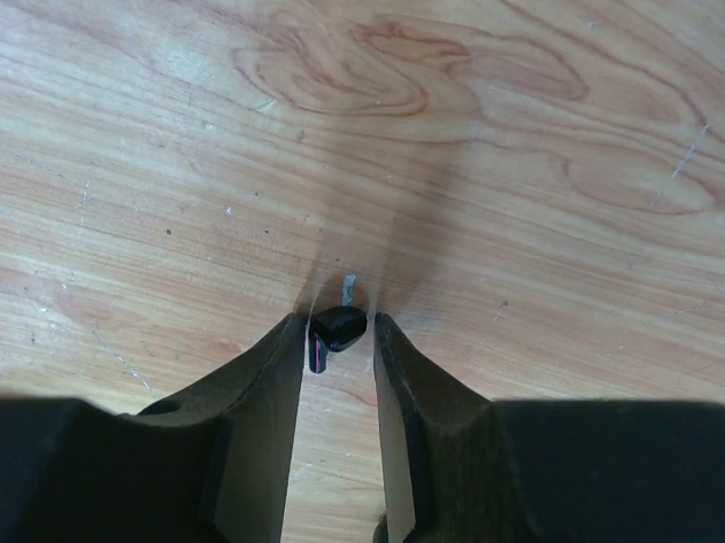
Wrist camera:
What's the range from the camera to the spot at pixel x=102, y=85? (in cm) Around 10.6cm.
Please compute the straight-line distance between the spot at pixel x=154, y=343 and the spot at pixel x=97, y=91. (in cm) Around 8.8cm.
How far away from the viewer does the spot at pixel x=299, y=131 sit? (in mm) Around 112mm.
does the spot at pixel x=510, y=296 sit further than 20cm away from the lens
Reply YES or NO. NO.
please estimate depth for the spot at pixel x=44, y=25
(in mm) Around 98mm.
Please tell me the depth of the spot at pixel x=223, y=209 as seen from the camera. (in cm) Around 12.6cm.
